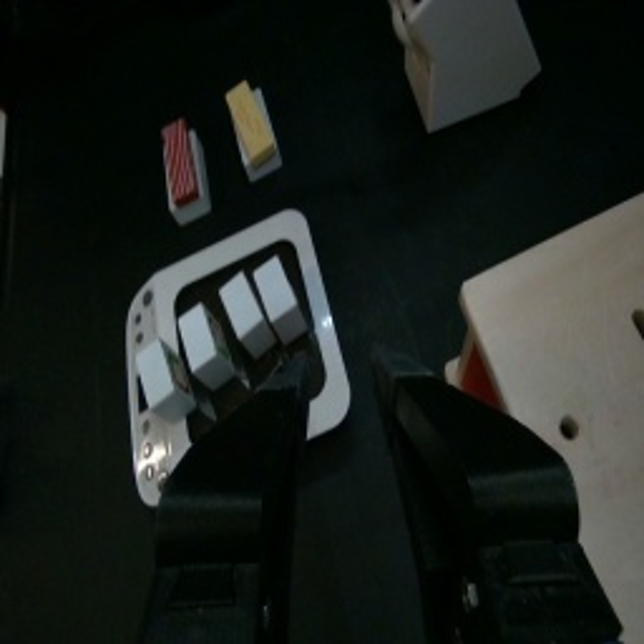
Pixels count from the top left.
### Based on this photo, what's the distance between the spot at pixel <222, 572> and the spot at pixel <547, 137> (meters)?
0.388

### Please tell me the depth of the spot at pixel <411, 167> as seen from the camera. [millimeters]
365

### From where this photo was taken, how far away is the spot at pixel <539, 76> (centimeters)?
37.4

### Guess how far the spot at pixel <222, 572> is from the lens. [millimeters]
70

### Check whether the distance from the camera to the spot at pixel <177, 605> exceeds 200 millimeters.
no

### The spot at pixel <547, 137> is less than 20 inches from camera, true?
yes

